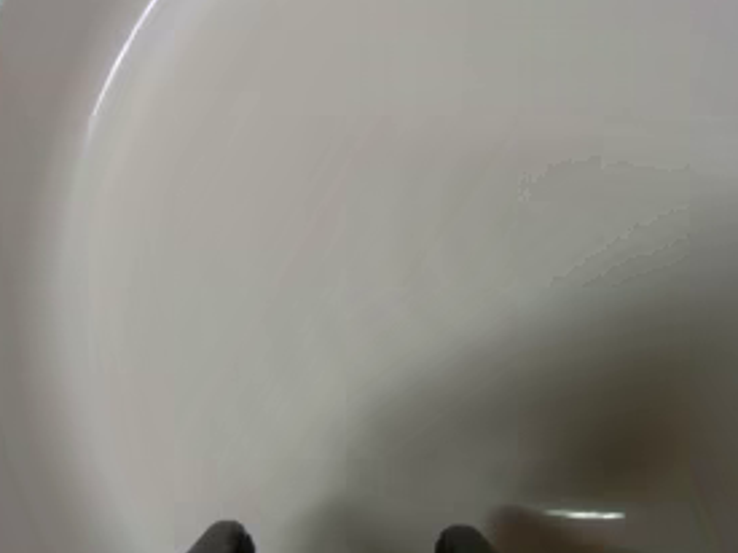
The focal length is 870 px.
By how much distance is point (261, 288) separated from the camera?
128mm

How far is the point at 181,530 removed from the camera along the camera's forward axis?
4.74 inches

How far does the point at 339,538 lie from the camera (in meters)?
0.118

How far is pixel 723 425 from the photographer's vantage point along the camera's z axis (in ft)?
0.350

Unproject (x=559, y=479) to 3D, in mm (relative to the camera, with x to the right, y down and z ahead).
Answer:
(24, 25, 112)

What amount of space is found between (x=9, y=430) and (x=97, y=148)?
1.80 inches

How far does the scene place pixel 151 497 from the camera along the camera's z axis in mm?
122

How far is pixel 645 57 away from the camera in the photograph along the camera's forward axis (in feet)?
0.388

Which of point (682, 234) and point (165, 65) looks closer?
point (682, 234)

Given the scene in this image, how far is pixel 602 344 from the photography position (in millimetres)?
113

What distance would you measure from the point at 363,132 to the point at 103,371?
0.053 m

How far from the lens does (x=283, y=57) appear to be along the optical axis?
0.442 ft

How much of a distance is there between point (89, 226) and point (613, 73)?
0.267ft

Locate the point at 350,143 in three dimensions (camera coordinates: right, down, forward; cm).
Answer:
(-0.3, -2.0, 13.0)

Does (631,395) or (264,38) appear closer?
(631,395)

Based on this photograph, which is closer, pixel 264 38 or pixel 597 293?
pixel 597 293

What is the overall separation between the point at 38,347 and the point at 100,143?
0.034m

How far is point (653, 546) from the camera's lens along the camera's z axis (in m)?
0.107

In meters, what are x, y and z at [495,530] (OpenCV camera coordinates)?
(0.016, 0.032, 0.113)

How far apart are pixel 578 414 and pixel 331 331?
3.6 centimetres

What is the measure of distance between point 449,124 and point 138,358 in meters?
0.057
